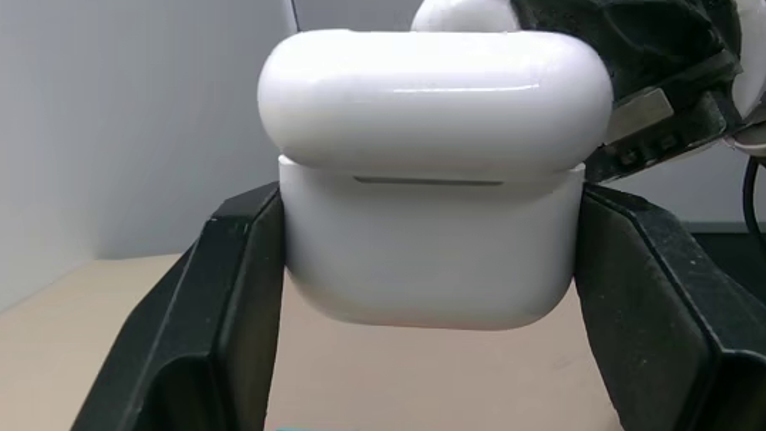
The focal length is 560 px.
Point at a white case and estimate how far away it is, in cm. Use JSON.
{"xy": [431, 191], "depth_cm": 8.7}
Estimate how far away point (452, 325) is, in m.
0.095
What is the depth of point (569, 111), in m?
0.072
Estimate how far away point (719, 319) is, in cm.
6.1
